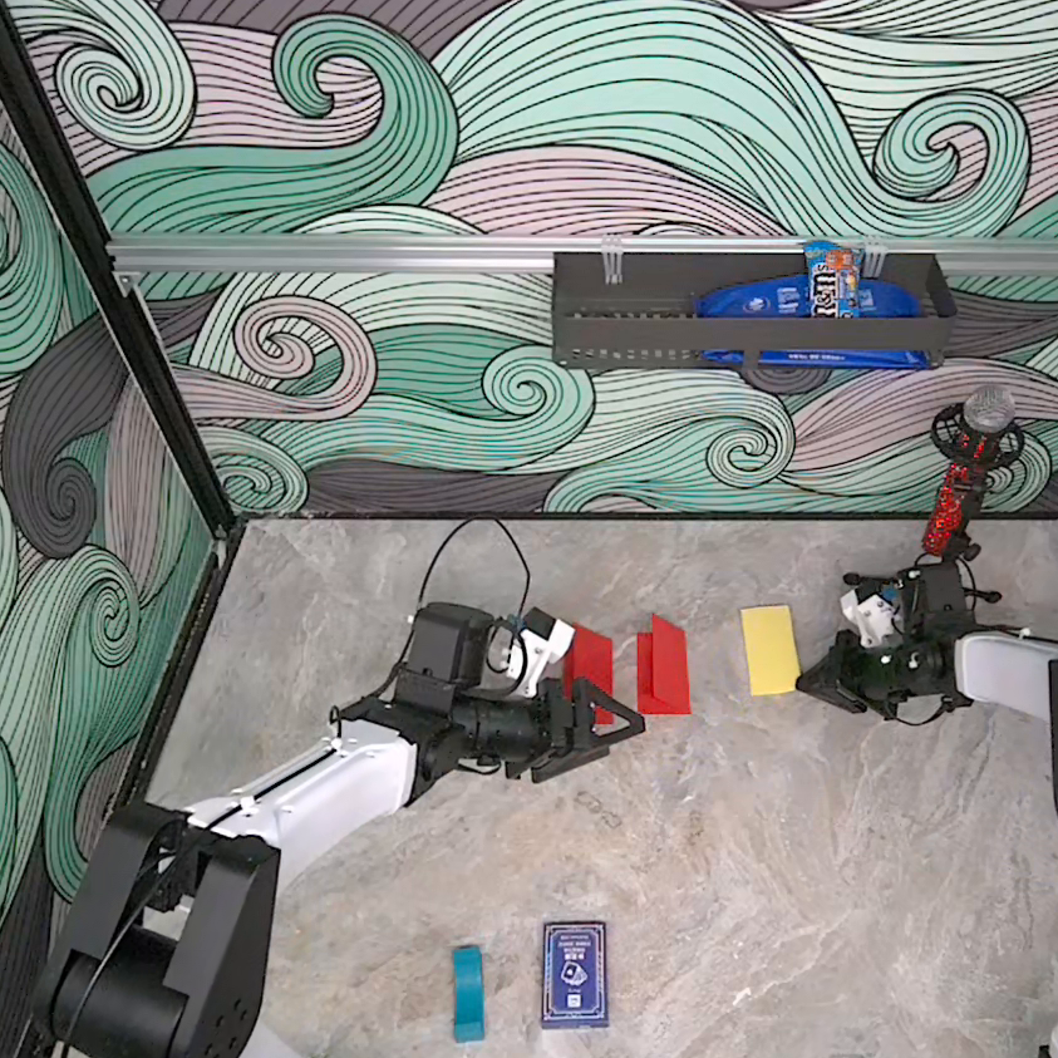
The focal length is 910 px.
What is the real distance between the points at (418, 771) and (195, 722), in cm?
49.9
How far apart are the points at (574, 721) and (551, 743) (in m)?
0.03
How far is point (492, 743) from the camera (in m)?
0.76
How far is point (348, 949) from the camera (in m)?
0.87
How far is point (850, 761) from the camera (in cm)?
100.1
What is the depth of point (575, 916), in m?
0.89
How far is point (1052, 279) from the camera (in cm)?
101.4
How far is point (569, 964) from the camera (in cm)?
83.8
